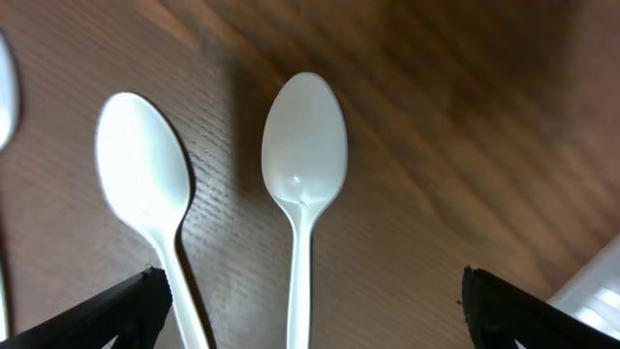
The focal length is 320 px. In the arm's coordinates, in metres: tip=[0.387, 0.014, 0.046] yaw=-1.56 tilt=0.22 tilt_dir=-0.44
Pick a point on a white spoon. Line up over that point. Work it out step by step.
White spoon: pixel (304, 137)
Spot straight below the gripper: (299, 217)
Gap right in the image ~ 0.001 m
Gap up in the image ~ 0.038 m
Image right, in the arm's axes = (cos(yaw), sin(yaw)) = (cos(-1.56), sin(-1.56)) = (0.011, -1.000)
Image up, in the arm's axes = (-sin(yaw), cos(yaw)) = (1.000, 0.011)
Move = gap right * image right + gap up * image up = 0.001 * (0.011, -1.000) + 0.038 * (1.000, 0.011) = (0.038, -0.001) m
Goal = tip + move = (0.387, 0.014) + (0.038, -0.001) = (0.425, 0.013) m
Length of the move = sqrt(0.038**2 + (-0.001)**2) = 0.038 m
Lined up before moving (within 0.02 m)? 0.038 >= 0.02, so no
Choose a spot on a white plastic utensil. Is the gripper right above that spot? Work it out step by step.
White plastic utensil: pixel (10, 88)
Spot straight below the gripper: (299, 217)
Gap right in the image ~ -0.115 m
Gap up in the image ~ 0.057 m
Image right, in the arm's axes = (cos(yaw), sin(yaw)) = (cos(-1.56), sin(-1.56)) = (0.011, -1.000)
Image up, in the arm's axes = (-sin(yaw), cos(yaw)) = (1.000, 0.011)
Move = gap right * image right + gap up * image up = -0.115 * (0.011, -1.000) + 0.057 * (1.000, 0.011) = (0.056, 0.116) m
Goal = tip + move = (0.387, 0.014) + (0.056, 0.116) = (0.443, 0.130) m
Length of the move = sqrt(0.056**2 + 0.116**2) = 0.129 m
Lined up (within 0.02 m)? 0.129 >= 0.02, so no
